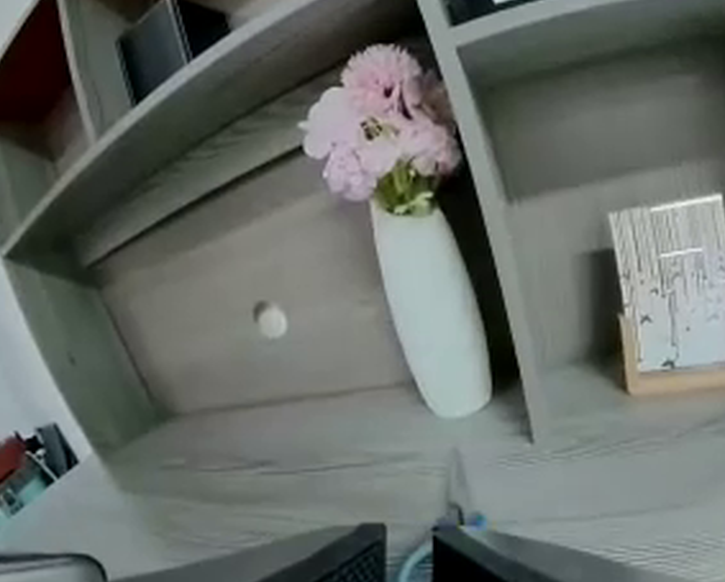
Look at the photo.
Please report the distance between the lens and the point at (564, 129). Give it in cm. Seen from the camera, the point at (564, 129) lies at a depth of 30.1 cm.
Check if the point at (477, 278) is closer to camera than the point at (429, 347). nope
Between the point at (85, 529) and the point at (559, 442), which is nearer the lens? Measured from the camera, the closer of the point at (559, 442) and the point at (85, 529) is the point at (559, 442).
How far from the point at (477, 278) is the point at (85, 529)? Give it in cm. From the point at (85, 529) to the point at (477, 278) it is 49.9 cm.
